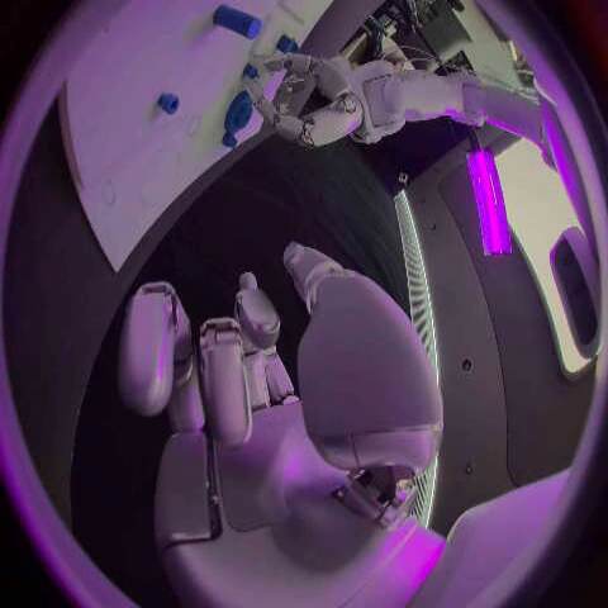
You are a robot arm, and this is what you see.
**depth of the spot at pixel [247, 142] relative to the spot at pixel [184, 205], how much more**
10.7 cm behind.

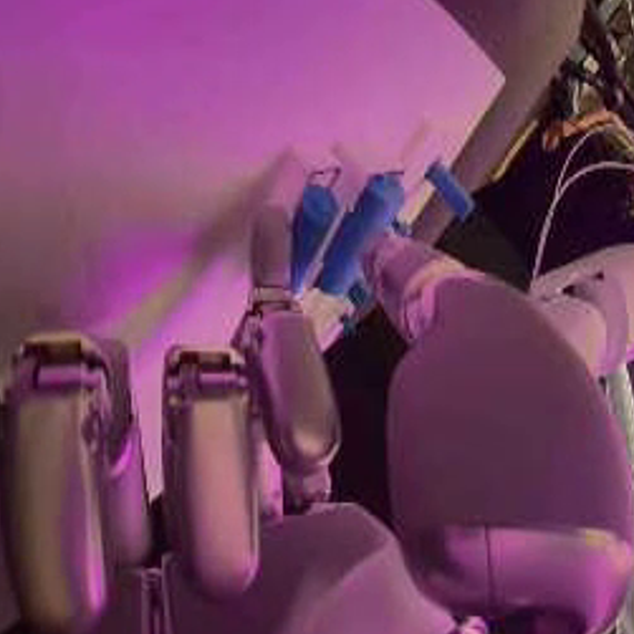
**depth of the spot at pixel [610, 299] relative to the spot at pixel [269, 114], how much more**
17.6 cm behind.

